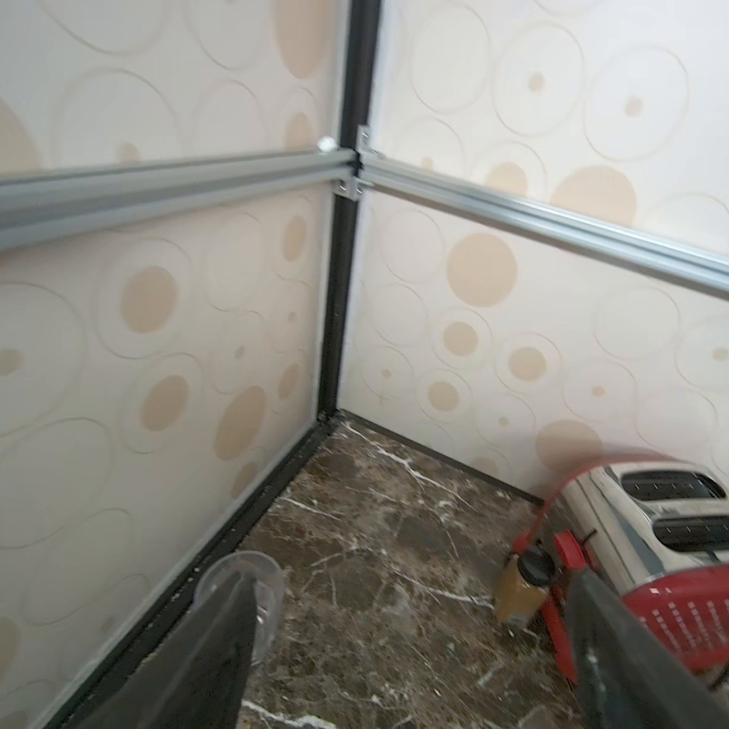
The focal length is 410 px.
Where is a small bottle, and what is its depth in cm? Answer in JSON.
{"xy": [525, 581], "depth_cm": 47.9}
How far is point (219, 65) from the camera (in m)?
0.35
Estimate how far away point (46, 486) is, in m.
0.33
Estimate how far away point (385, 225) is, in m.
0.63
